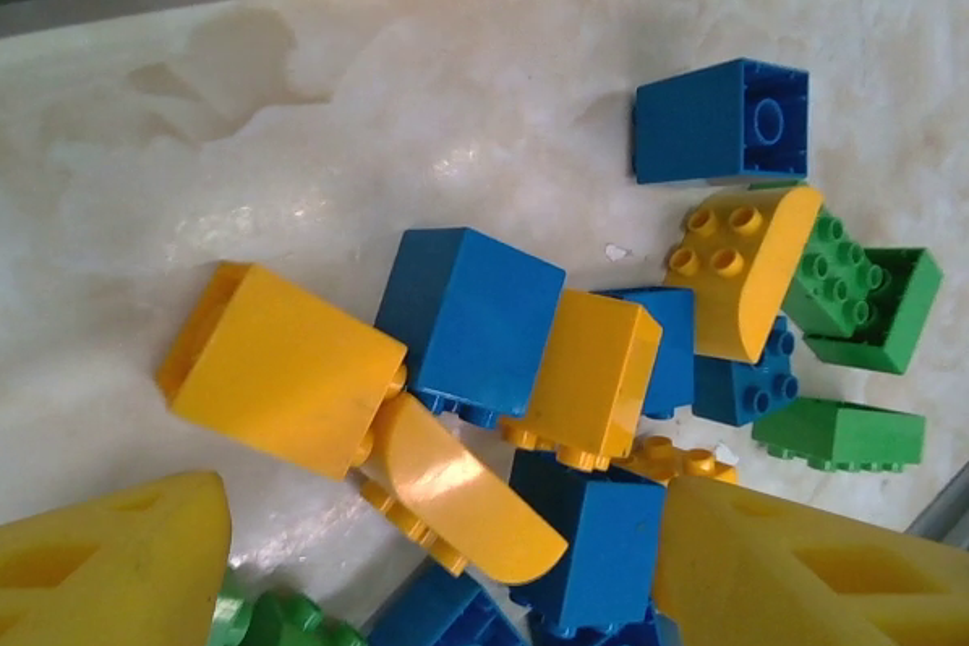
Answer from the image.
**Question:** A person stands across from the camera looking straight at it. To that person, is the green lego located at (836, 434) on the left or right side of the blue brick located at (470, 301)?
**Answer:** Left.

**Question:** Which direction should the green lego located at (836, 434) be pushed, toward the camera or away from the camera, so it ends up the same distance from the lens as the yellow brick located at (268, 366)?
**Answer:** Toward the camera.

**Question:** If the green lego located at (836, 434) slid into the blue brick located at (470, 301), which way would the blue brick located at (470, 301) get knocked from the camera's view, left or right?
**Answer:** Left.

**Question:** If the camera fired its flash, would the yellow brick located at (268, 366) catch more of that light than the green lego located at (836, 434)?
**Answer:** Yes.

**Question:** Sweeping your gaze down the frame from its upper edge, which would you notice first, the green lego located at (836, 434) or the blue brick located at (470, 301)?
**Answer:** The blue brick.

**Question:** If this picture were rotated 90 degrees counterclockwise, which of the blue brick located at (470, 301) or the green lego located at (836, 434) would be further left?
**Answer:** The blue brick.

